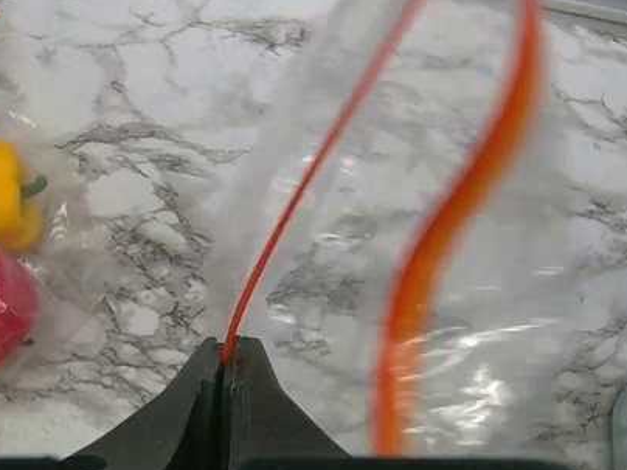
* **proximity winner the spot at <536, 44> vs the spot at <536, 293>:** The spot at <536, 293>.
* **the spot at <551, 31> range from camera:** 62.9 cm.
* **the spot at <250, 70> range from camera:** 51.8 cm.
* **the spot at <27, 115> depth:** 44.9 cm.
* **the spot at <461, 27> distance to camera:** 60.0 cm.
* **viewer distance to the spot at <416, 151>:** 53.2 cm.
